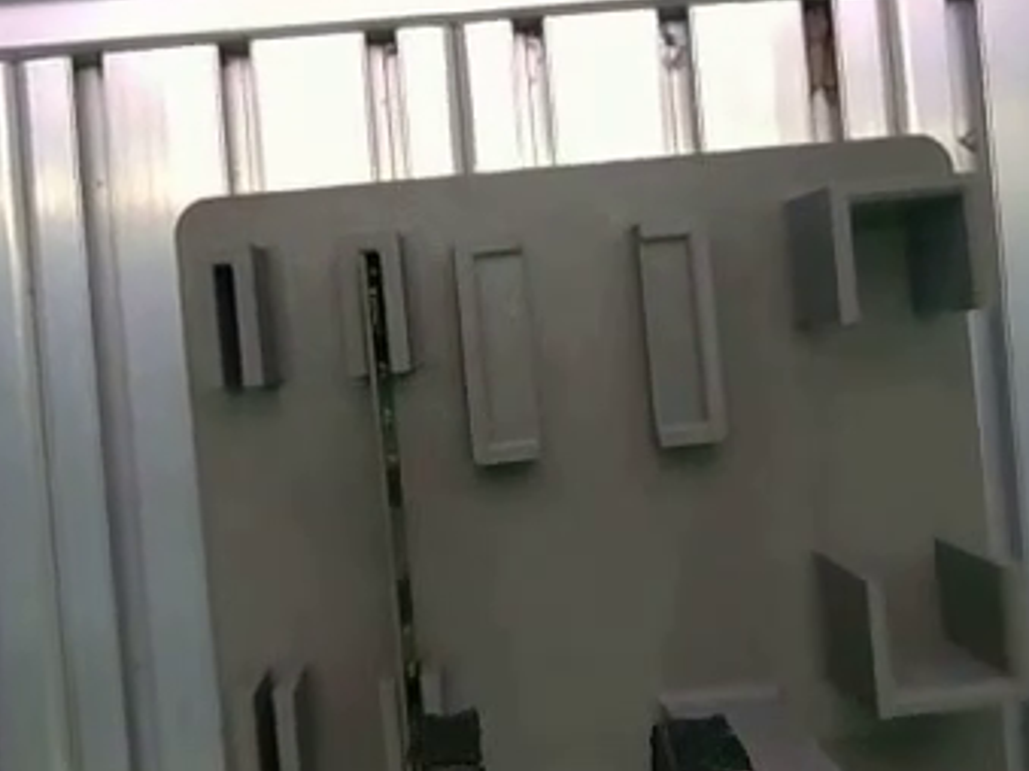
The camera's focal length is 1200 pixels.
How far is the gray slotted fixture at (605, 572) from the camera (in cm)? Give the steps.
Actual span ~ 20.6 cm
Endpoints: (210, 608), (984, 538)
Span in pixels = sqrt((984 - 210)**2 + (608 - 538)**2) = 777 px
Distance from the camera = focal length * actual span / span in pixels = 1200 * 20.6 / 777 = 31.8 cm
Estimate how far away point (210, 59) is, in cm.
32.5
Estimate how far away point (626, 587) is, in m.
0.316
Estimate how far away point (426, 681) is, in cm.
29.4
